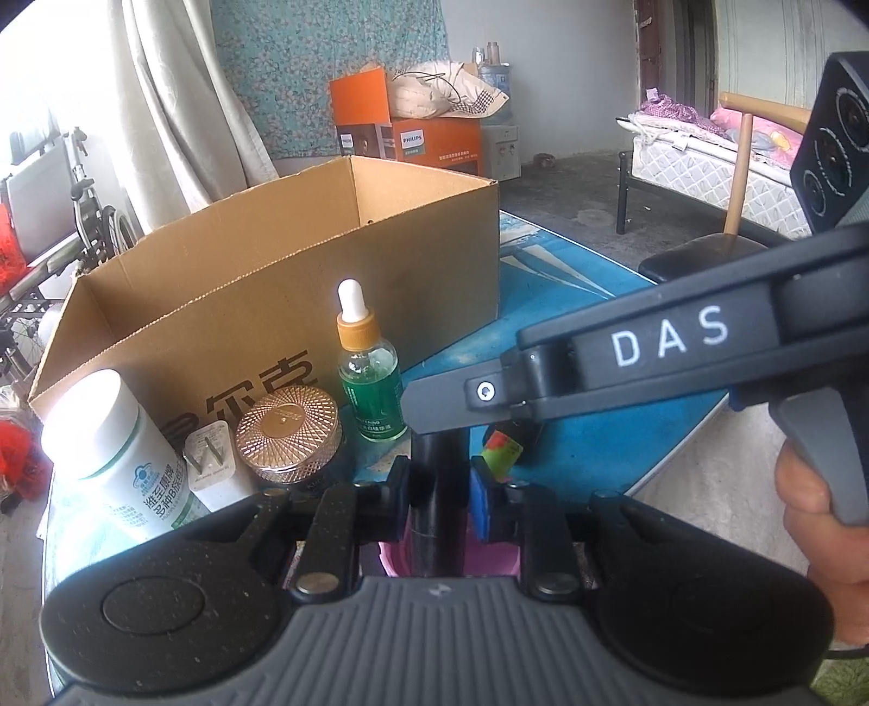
**Question:** Of the statements the white pill bottle located at (x=104, y=445) is nearer or the green dropper bottle located at (x=369, y=371) is nearer, regarding closeness to the lens, which one is an error?
**Answer:** the green dropper bottle is nearer

**Question:** Tracing a straight line with your finger from the gold-lidded jar toward the white pill bottle located at (x=104, y=445), do you move right or left?
**Answer:** left

**Question:** If a ripple spread out evenly in all directions from the camera, which object would it pass second, the green dropper bottle located at (x=369, y=371) or the white pill bottle located at (x=104, y=445)?
**Answer:** the green dropper bottle

**Question:** Suppose the picture is mirrored left-to-right. Is the gold-lidded jar then to the left or right of the white pill bottle located at (x=104, y=445)?
**Answer:** left

**Question:** Looking at this photo's reflection in a mirror, which side of the picture is the cardboard box located at (x=218, y=312) on, right or left?
**Answer:** right

